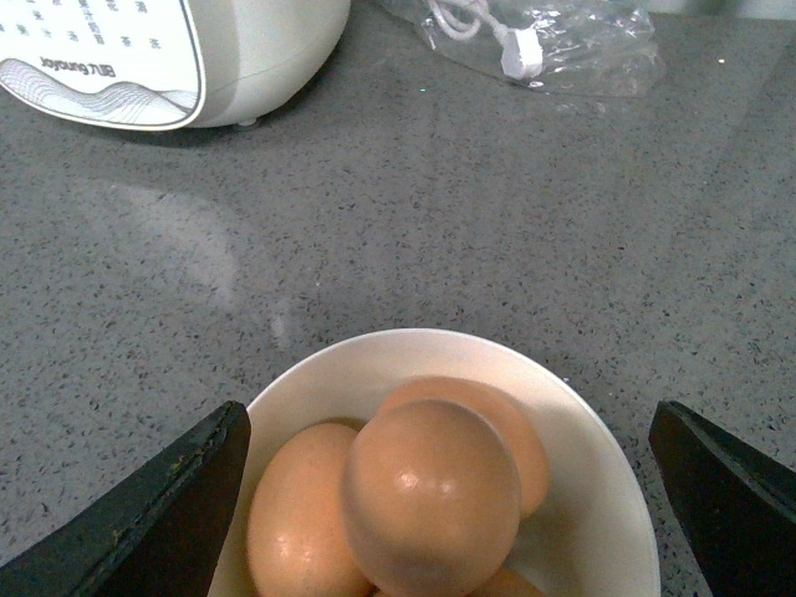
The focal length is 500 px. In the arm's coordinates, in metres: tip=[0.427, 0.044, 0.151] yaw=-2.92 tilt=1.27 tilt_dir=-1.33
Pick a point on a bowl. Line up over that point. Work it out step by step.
Bowl: at (586, 449)
Going straight down, the gripper lands at: (438, 415)
Error right in the picture ≈ 0.044 m
Error up in the picture ≈ 0.014 m, ignoring height (the point only appears below the landing spot because of the viewpoint)
Picture right, in the arm's axes = (cos(yaw), sin(yaw)) = (cos(-2.92), sin(-2.92)) = (-0.976, -0.220)
Picture up, in the arm's axes = (-sin(yaw), cos(yaw)) = (0.220, -0.976)
Move = error right · picture right + error up · picture up = 0.044 · (-0.976, -0.220) + 0.014 · (0.220, -0.976) = (-0.040, -0.023) m
New position = tip + move = (0.427, 0.044) + (-0.040, -0.023) = (0.387, 0.021) m
Length of the move = √((-0.040)² + (-0.023)²) = 0.046 m
Lined up before the move (within 0.02 m)? 0.046 ≥ 0.02, so no
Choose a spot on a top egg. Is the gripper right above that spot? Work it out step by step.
Top egg: at (430, 496)
Going straight down, the gripper lands at: (438, 415)
Error right in the picture ≈ -0.001 m
Error up in the picture ≈ -0.015 m
Picture right, in the arm's axes = (cos(yaw), sin(yaw)) = (cos(-2.92), sin(-2.92)) = (-0.976, -0.220)
Picture up, in the arm's axes = (-sin(yaw), cos(yaw)) = (0.220, -0.976)
Move = error right · picture right + error up · picture up = -0.001 · (-0.976, -0.220) + (-0.015) · (0.220, -0.976) = (-0.002, 0.015) m
New position = tip + move = (0.427, 0.044) + (-0.002, 0.015) = (0.425, 0.059) m
Length of the move = √((-0.002)² + 0.015²) = 0.015 m
Lined up (within 0.02 m)? 0.015 < 0.02, so yes
